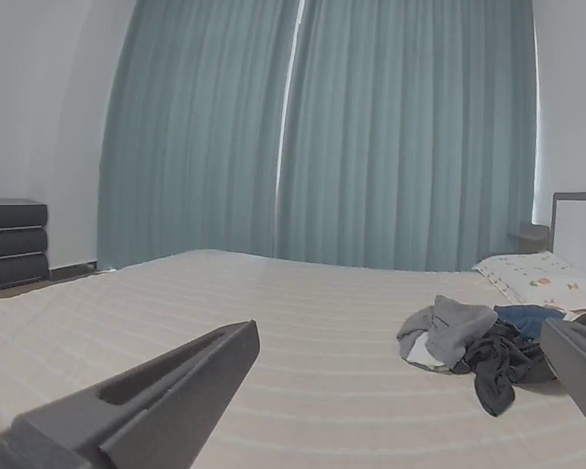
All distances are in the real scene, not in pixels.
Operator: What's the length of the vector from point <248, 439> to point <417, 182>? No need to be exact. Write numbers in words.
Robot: one hundred sixty-eight centimetres
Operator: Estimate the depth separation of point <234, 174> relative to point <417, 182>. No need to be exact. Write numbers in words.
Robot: thirty-seven centimetres
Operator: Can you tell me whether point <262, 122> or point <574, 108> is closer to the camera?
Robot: point <574, 108>
